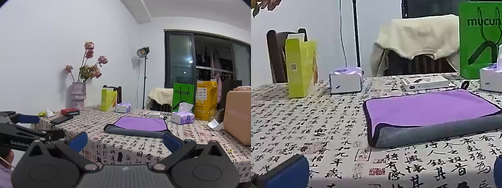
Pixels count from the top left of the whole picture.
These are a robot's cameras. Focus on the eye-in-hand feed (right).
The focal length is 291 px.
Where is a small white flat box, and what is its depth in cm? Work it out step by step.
Position in the image: (425, 82)
Endpoints: (401, 85), (447, 80)
Apparent span = sqrt((447 - 401)**2 + (85 - 80)**2) = 46 px
Actual span ~ 14.3 cm
Depth = focal length * actual span / apparent span = 291 * 14.3 / 46 = 90.5 cm
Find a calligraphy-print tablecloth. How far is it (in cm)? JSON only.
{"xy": [443, 184], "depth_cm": 37.3}
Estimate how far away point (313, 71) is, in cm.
96.4
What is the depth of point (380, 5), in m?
2.338
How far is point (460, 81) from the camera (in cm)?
97.0
